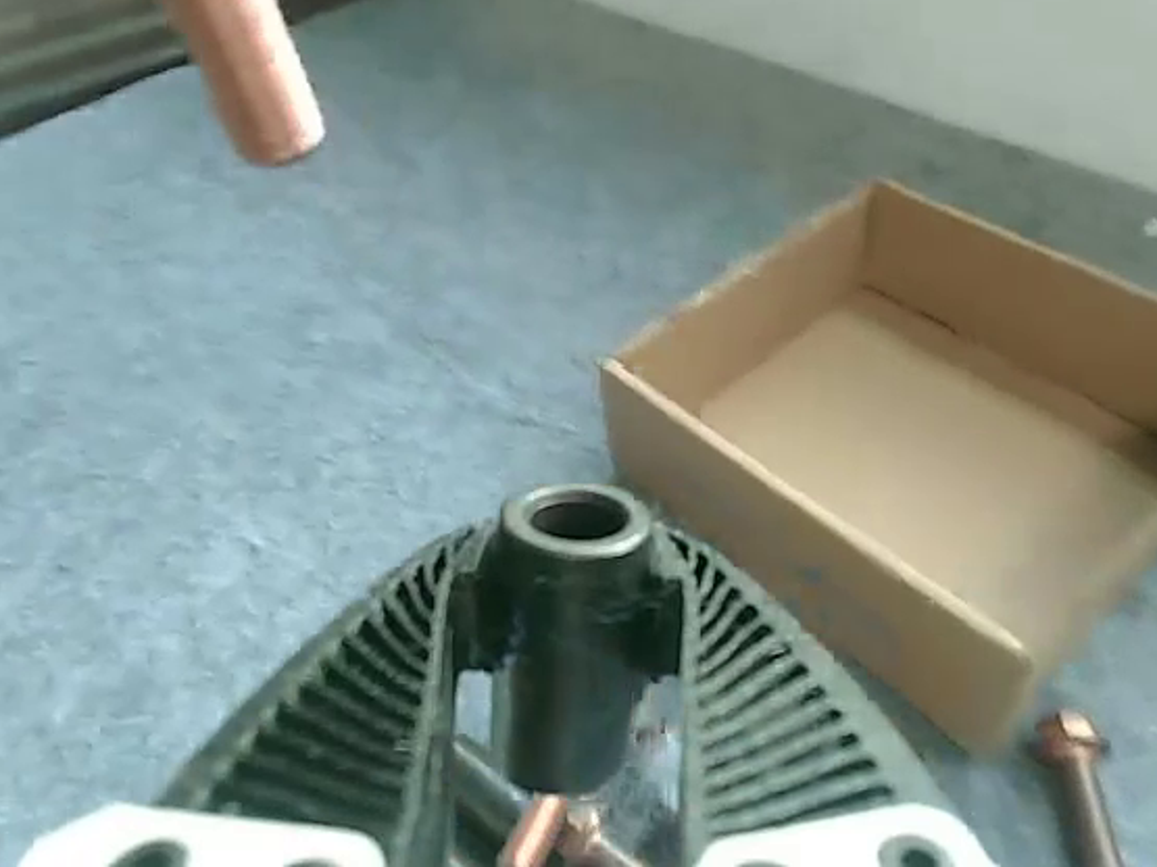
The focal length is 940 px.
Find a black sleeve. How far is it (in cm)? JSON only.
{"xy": [570, 634], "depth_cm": 11.0}
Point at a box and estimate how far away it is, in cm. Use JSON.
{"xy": [955, 461], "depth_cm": 33.2}
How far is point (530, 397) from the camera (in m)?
0.373
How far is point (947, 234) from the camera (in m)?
0.359
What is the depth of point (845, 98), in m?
0.537
